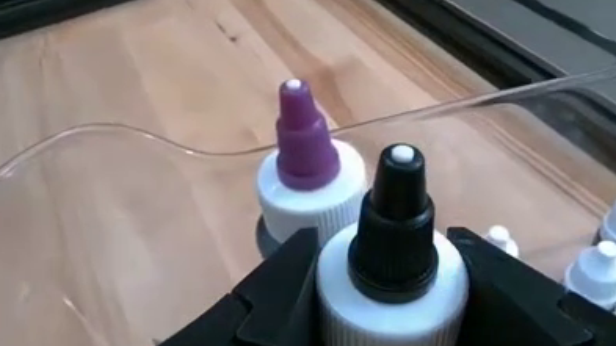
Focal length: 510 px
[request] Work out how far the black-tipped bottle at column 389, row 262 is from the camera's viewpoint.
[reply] I'd estimate 8.0 cm.
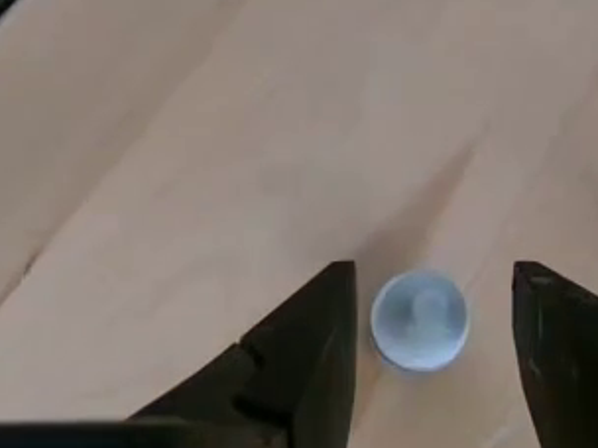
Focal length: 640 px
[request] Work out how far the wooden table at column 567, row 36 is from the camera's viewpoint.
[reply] I'd estimate 15.7 cm.
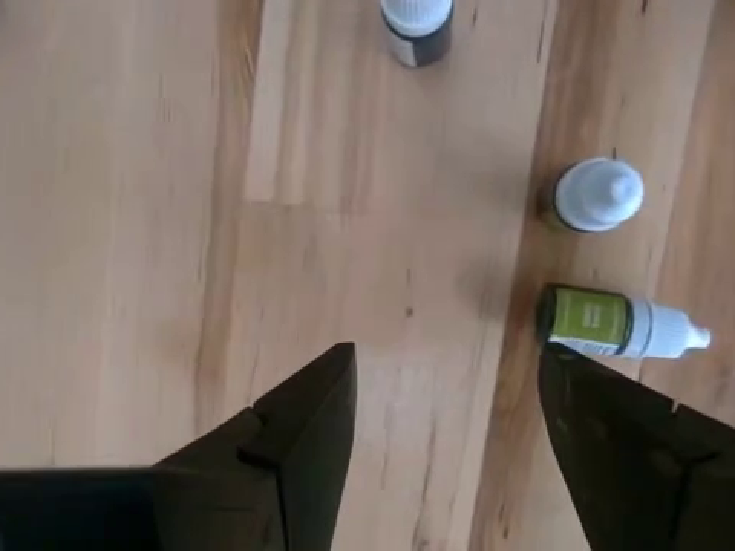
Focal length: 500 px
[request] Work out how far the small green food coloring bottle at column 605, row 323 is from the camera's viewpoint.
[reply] I'd estimate 13.3 cm.
